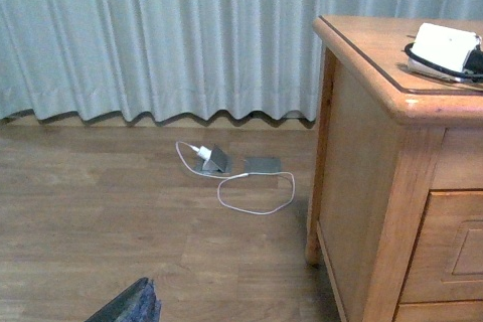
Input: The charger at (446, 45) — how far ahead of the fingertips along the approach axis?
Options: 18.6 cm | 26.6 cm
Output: 26.6 cm
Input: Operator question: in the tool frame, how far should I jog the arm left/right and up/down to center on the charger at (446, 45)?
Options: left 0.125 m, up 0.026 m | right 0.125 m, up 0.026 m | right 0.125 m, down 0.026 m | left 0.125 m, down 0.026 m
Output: right 0.125 m, up 0.026 m
